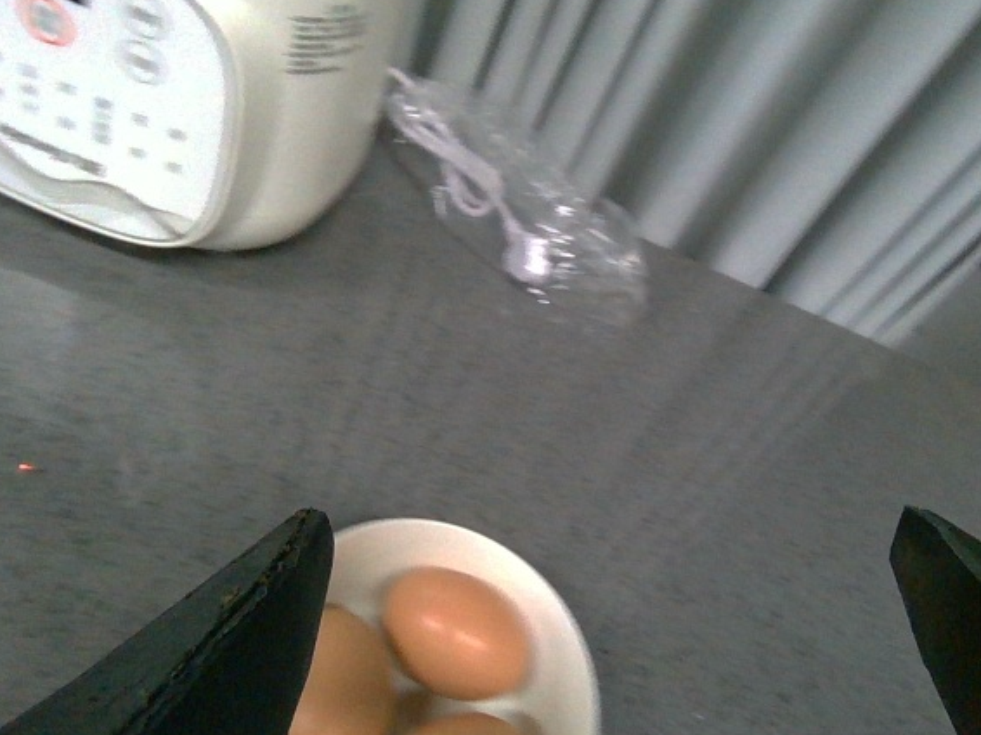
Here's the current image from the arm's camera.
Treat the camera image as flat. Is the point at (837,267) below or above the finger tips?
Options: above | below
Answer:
above
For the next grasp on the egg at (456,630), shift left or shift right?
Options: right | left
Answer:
left
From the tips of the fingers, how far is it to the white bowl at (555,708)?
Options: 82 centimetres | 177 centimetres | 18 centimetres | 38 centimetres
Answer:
18 centimetres
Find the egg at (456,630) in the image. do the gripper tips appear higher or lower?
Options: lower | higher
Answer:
higher
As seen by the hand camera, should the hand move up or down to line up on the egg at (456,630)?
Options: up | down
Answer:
down
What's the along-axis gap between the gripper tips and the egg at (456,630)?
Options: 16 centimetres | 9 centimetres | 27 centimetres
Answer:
9 centimetres
